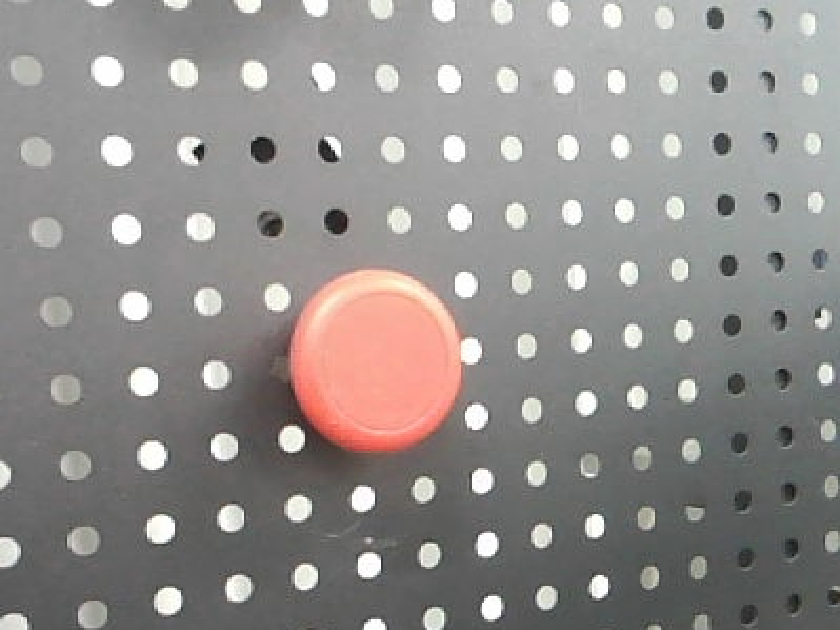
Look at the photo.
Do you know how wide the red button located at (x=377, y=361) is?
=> approx. 1.5 inches
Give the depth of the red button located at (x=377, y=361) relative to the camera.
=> approx. 8.9 inches
